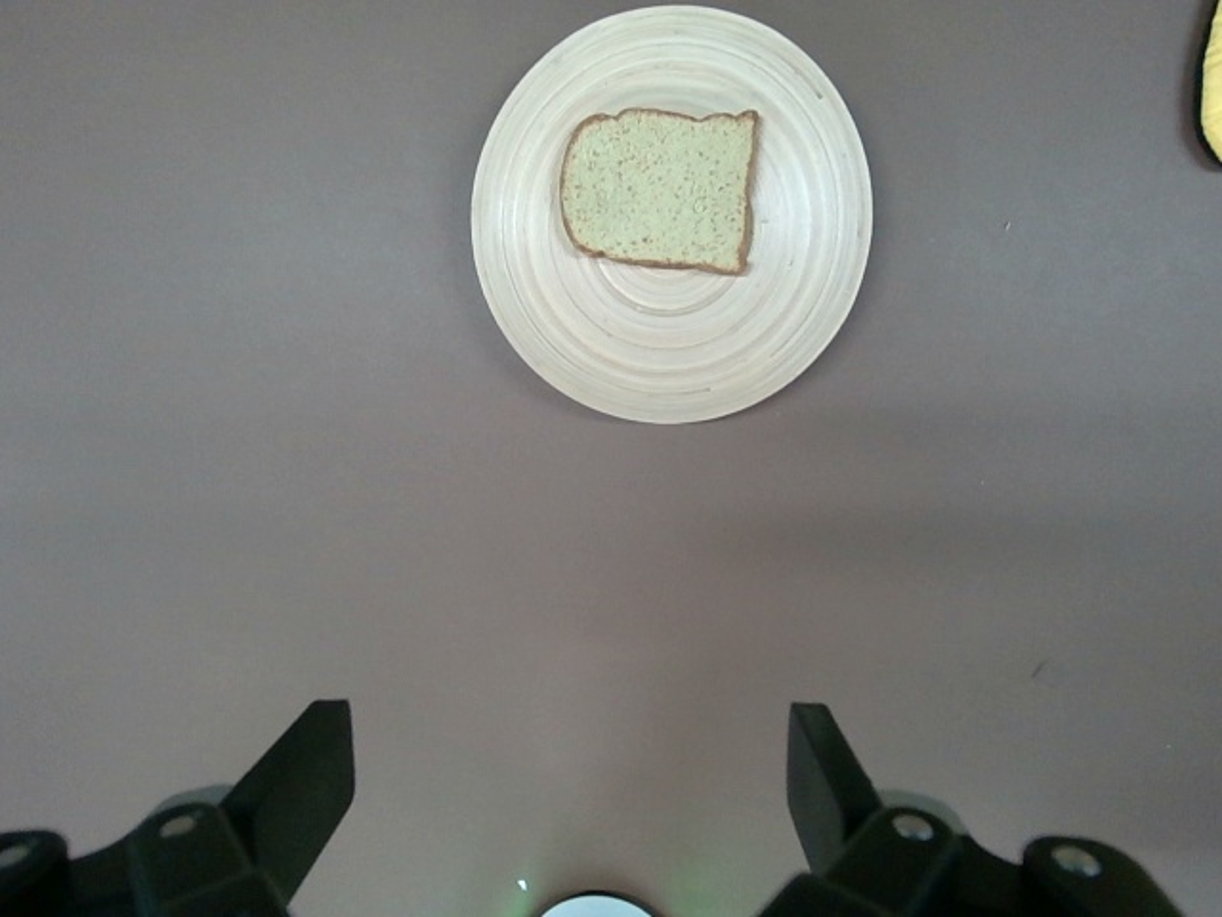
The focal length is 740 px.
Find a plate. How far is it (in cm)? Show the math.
Position in the image: (655, 344)
Endpoints: (472, 214), (871, 214)
Span in pixels = 871 − 472 = 399 px
True span ≈ 30.2 cm
Distance from the camera = focal length × true span / span in pixels = 740 × 30.2 / 399 = 56.0 cm
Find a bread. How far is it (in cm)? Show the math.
Position in the image: (655, 182)
Endpoints: (560, 182), (748, 193)
Span in pixels = √((748 − 560)² + (193 − 182)²) = 188 px
True span ≈ 14.3 cm
Distance from the camera = focal length × true span / span in pixels = 740 × 14.3 / 188 = 56.3 cm
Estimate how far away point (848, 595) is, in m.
0.64
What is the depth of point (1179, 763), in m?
0.65
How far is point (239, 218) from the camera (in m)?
0.61
